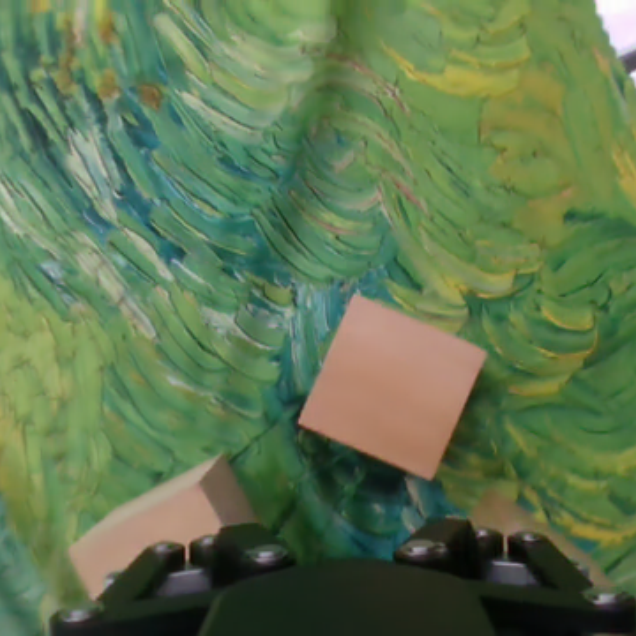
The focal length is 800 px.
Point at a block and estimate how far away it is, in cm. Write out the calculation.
Pixel: (391, 391)
Endpoints: (326, 359), (459, 416)
Size in pixels = sqrt((459 - 326)^2 + (416 - 359)^2) = 145 px
Actual size: about 5.9 cm
Distance from the camera = focal length * actual size / size in pixels = 800 * 5.9 / 145 = 32.6 cm
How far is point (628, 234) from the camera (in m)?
0.383
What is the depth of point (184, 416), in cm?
38.3
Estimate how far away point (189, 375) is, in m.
0.383
